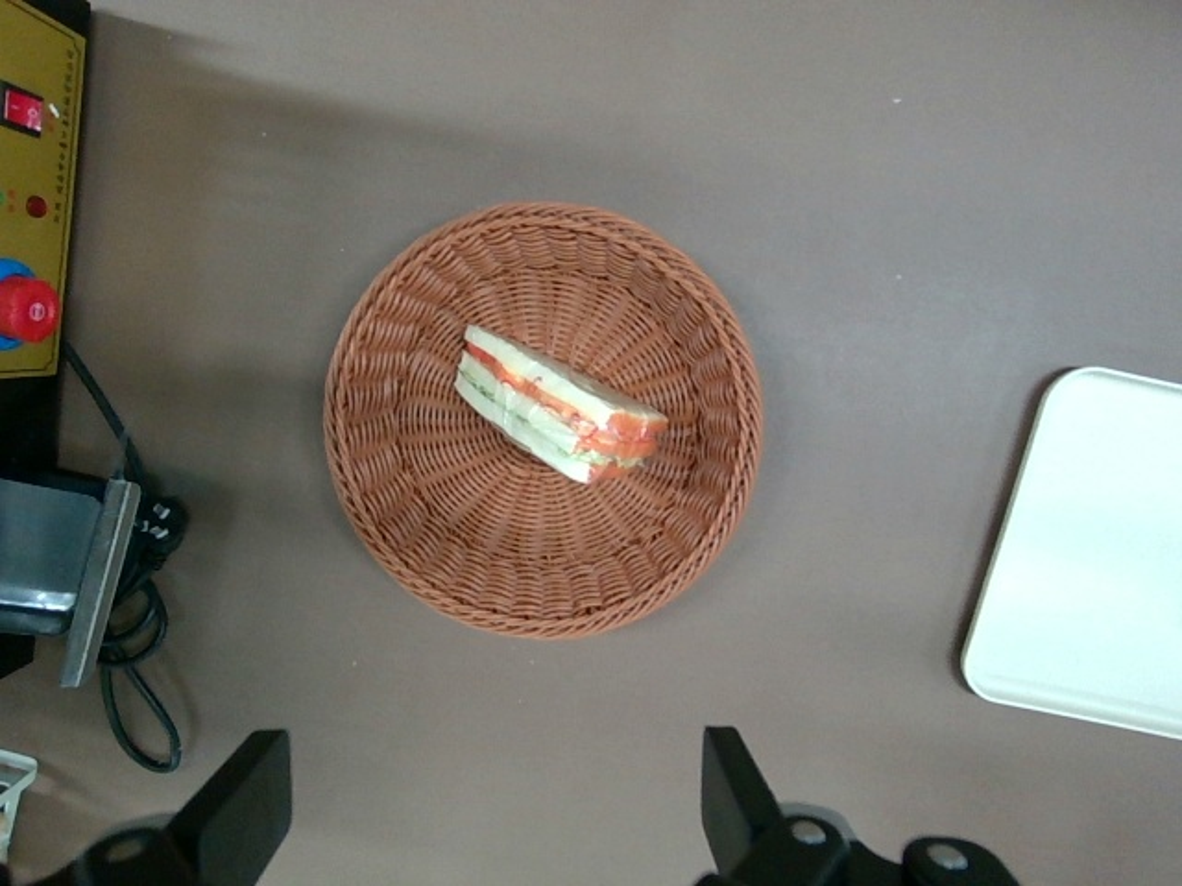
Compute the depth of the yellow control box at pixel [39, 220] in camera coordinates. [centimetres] 47.4 centimetres
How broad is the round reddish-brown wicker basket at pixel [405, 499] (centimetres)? 29.8 centimetres
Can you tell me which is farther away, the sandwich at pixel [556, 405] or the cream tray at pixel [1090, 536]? the cream tray
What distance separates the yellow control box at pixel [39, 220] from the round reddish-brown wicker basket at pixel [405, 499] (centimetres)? 30.2 centimetres
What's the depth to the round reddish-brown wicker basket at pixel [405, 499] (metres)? 0.521 metres
